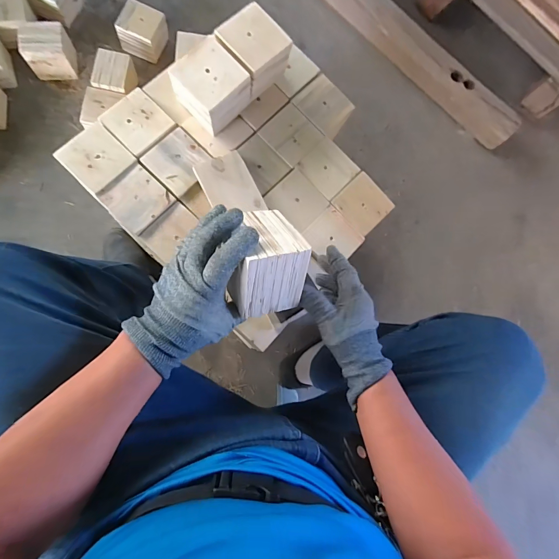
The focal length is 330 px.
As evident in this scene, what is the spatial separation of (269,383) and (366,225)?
0.451m

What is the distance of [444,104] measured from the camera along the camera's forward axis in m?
0.981

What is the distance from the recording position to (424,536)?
32.8cm

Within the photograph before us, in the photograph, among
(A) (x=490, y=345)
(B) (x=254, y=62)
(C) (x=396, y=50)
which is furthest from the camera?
(C) (x=396, y=50)

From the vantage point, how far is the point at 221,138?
0.584m

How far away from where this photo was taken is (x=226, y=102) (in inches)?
20.89

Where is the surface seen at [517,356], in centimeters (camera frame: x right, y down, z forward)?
(32.5, 10.5, 45.7)

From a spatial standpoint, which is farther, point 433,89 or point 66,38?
point 433,89

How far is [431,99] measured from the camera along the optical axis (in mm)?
984

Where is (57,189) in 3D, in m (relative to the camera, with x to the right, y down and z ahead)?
(-0.531, -0.215, 0.798)

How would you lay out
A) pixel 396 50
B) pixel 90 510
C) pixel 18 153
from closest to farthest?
pixel 90 510
pixel 18 153
pixel 396 50

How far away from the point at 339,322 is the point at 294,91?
0.453 metres

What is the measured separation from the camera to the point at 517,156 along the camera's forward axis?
101.3cm

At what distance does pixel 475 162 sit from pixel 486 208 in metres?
0.141

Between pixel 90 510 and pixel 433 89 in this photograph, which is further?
pixel 433 89

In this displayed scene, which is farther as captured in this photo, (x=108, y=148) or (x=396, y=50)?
(x=396, y=50)

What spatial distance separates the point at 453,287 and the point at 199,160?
2.487 feet

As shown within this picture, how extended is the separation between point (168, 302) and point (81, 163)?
34.0 cm

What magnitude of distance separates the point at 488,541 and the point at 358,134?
2.998 feet

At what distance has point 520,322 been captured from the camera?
0.975 meters

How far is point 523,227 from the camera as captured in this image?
1.005 meters

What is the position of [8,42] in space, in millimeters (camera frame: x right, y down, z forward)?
(-654, -572, 805)

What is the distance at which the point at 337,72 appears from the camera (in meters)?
0.999
